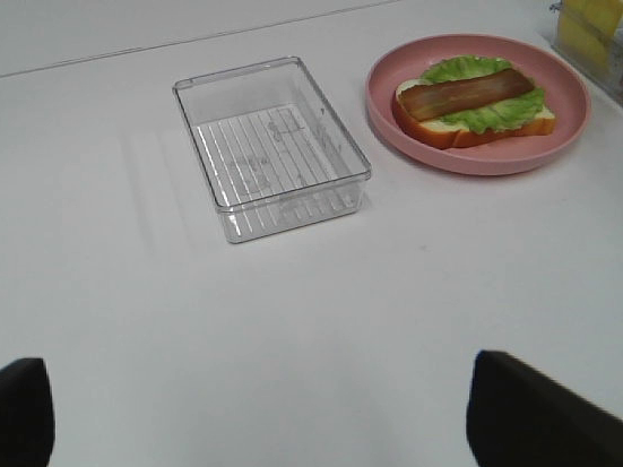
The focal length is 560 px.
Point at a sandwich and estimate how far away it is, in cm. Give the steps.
Location: (470, 101)
Opposite edges: (392, 112), (542, 89)
Apparent size = √((542 - 392)² + (112 - 89)²) = 152 px
Physical size ≈ 14.3 cm
Distance from the camera = focal length × physical size / apparent size = 560 × 14.3 / 152 = 52.7 cm
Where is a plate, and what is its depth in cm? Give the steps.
Location: (513, 155)
Opposite edges: (366, 104), (589, 104)
Apparent size = 589 - 366 = 223 px
Physical size ≈ 20.5 cm
Distance from the camera = focal length × physical size / apparent size = 560 × 20.5 / 223 = 51.5 cm
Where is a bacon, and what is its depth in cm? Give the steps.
Location: (425, 102)
Opposite edges: (403, 107), (525, 77)
Apparent size = √((525 - 403)² + (107 - 77)²) = 126 px
Physical size ≈ 12.6 cm
Distance from the camera = focal length × physical size / apparent size = 560 × 12.6 / 126 = 56.0 cm
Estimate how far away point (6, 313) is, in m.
0.437
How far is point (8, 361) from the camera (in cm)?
41.0
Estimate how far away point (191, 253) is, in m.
0.470
